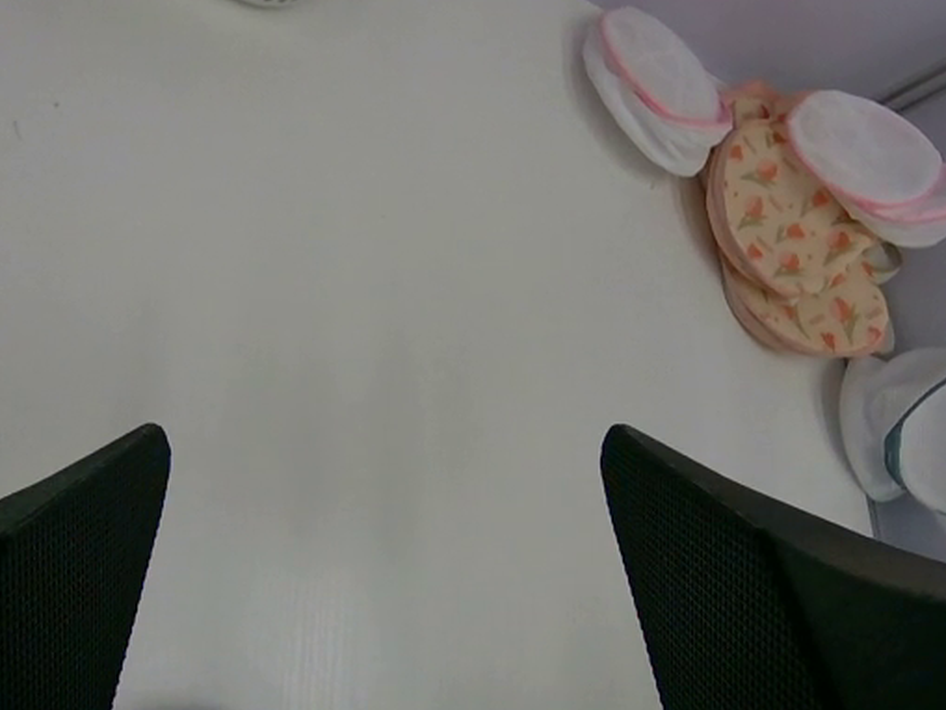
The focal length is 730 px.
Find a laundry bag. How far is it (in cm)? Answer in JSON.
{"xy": [915, 409], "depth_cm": 69.0}
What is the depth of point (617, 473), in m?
0.148
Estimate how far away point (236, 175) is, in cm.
46.9
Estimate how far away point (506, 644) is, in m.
0.476
